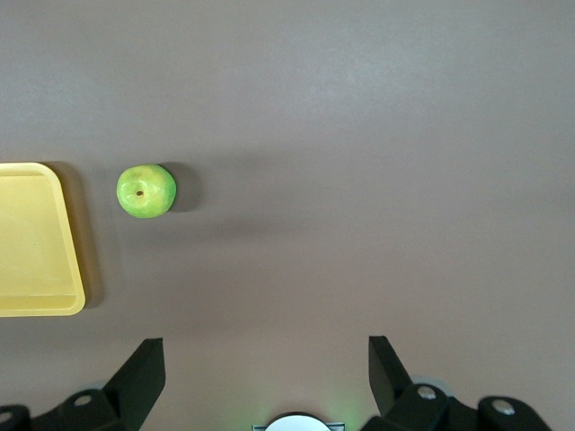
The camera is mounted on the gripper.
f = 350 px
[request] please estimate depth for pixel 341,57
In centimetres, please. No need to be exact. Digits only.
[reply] 50
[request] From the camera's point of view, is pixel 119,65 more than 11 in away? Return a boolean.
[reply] true
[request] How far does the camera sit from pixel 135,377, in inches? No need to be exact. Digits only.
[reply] 5
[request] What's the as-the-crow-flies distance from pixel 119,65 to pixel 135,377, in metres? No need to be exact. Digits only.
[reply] 0.51
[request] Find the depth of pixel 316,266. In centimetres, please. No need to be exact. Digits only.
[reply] 59
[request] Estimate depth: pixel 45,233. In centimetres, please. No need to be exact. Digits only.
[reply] 58
